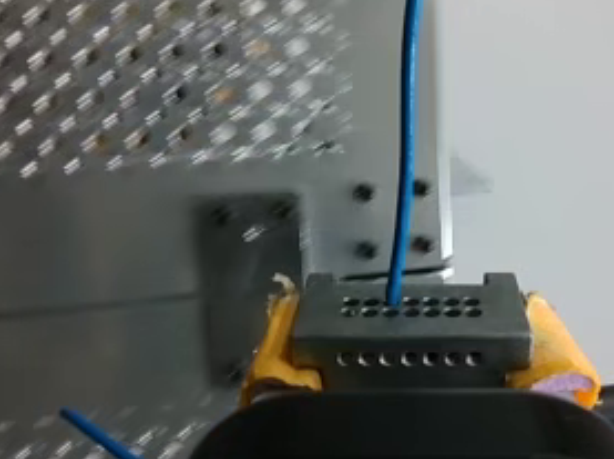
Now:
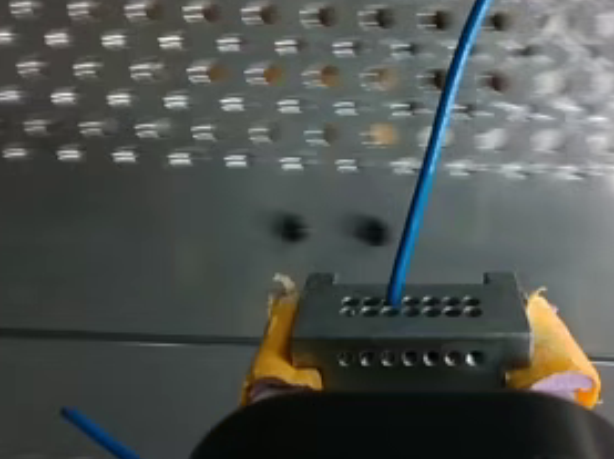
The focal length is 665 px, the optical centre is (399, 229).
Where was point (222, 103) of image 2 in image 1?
out of view
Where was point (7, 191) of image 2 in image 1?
out of view
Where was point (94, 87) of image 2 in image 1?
out of view
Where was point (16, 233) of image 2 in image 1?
out of view
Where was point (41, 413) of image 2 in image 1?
out of view
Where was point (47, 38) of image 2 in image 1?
out of view
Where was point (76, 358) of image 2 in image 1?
out of view
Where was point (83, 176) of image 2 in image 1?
out of view
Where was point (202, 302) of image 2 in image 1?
out of view
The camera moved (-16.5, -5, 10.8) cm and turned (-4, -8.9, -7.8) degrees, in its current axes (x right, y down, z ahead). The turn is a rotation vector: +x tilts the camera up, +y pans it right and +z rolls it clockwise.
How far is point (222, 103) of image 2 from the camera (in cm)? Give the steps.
Same point in image 1: out of view, so can't triangulate
Depth ≈ 23.5 cm
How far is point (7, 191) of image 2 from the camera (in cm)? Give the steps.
Same point in image 1: out of view, so can't triangulate
Depth ≈ 24.3 cm
